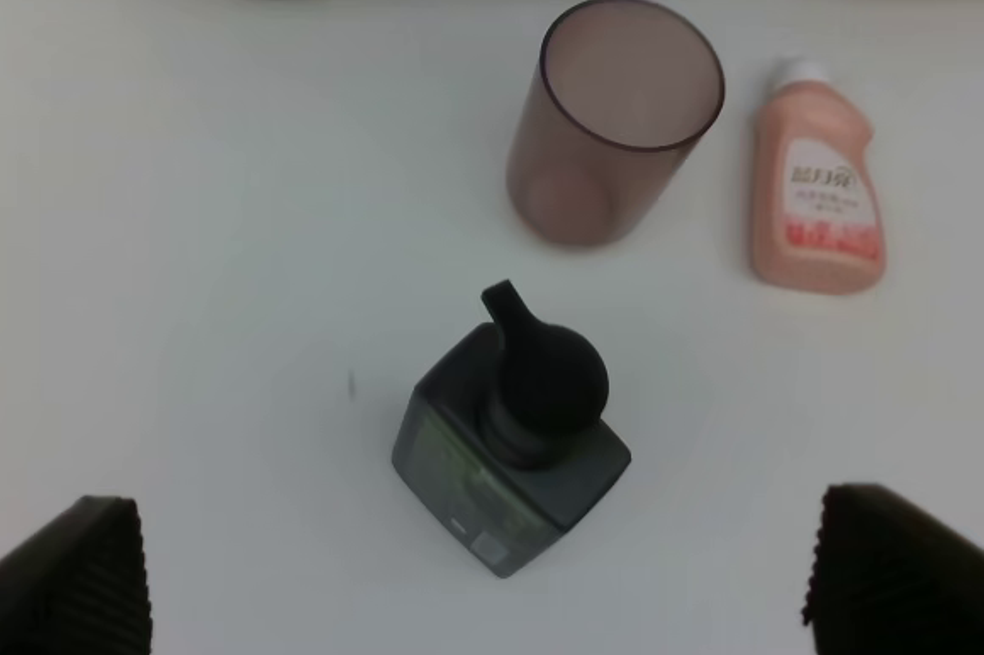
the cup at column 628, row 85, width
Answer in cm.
6.6 centimetres

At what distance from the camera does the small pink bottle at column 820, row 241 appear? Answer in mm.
448 millimetres

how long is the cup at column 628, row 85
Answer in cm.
11.2 centimetres

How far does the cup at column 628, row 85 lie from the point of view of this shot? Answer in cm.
40.2 centimetres

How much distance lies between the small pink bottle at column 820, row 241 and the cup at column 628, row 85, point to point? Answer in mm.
118 millimetres

